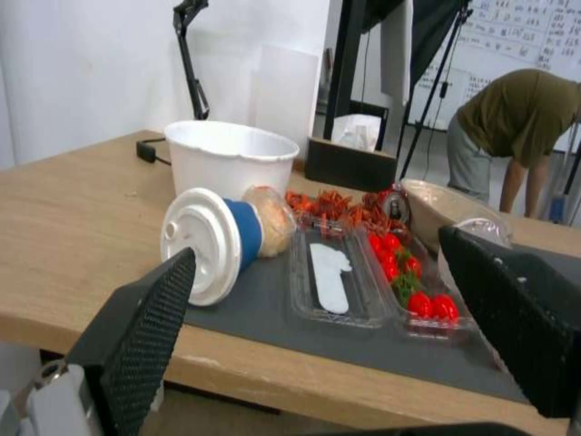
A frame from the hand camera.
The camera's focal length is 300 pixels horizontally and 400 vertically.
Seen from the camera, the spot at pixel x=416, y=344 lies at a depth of 302 millimeters.
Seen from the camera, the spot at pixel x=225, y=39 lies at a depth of 771 millimeters.
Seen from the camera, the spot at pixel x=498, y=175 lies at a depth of 2607 millimeters.
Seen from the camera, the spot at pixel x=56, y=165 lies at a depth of 526 millimeters.
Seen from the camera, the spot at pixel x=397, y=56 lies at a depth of 1248 millimeters.
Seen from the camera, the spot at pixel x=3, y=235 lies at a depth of 327 millimeters.
